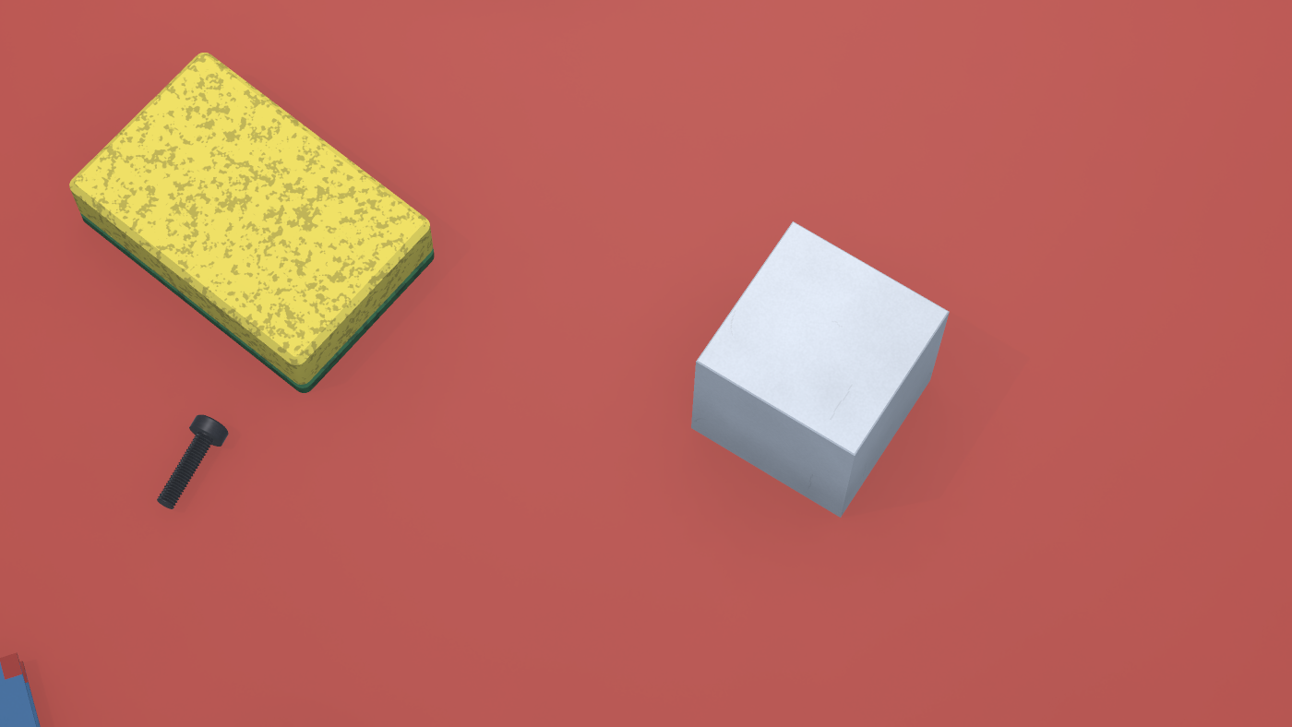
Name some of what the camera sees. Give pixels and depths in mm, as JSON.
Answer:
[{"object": "bolt", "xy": [193, 457], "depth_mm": 836}]

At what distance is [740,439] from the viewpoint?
83.2 cm

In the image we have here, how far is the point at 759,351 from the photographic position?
801mm

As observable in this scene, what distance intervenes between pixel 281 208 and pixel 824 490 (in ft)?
0.624

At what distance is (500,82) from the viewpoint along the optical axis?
2.940ft

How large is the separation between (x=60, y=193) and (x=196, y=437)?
101 mm

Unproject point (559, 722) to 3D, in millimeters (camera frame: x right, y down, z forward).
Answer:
(-26, 107, 813)

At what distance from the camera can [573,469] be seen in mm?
844

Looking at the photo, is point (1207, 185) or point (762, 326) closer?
point (762, 326)

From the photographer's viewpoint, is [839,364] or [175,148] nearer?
[839,364]

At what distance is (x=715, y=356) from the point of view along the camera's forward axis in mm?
800

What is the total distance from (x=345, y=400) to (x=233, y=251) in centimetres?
5.8

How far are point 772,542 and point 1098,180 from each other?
0.539ft

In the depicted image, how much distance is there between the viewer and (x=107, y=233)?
864 mm

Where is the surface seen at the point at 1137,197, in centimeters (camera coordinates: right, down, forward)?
(15.9, -5.4, 88.2)

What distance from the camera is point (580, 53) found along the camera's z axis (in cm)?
90.1

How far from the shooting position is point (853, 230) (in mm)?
877
